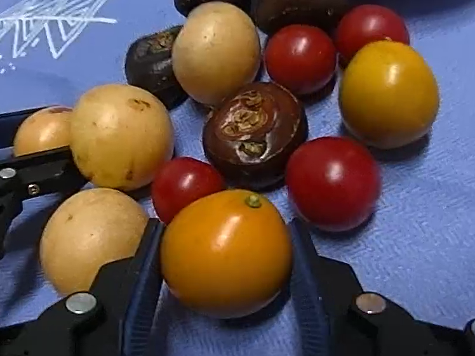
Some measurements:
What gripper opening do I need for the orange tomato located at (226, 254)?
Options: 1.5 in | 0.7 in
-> 1.5 in
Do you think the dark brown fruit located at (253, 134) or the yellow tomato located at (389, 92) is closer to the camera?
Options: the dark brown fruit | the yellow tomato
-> the yellow tomato
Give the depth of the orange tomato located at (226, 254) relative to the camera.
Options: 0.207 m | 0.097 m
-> 0.097 m
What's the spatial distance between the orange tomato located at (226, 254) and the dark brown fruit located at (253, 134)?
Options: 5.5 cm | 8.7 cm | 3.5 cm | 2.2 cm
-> 5.5 cm
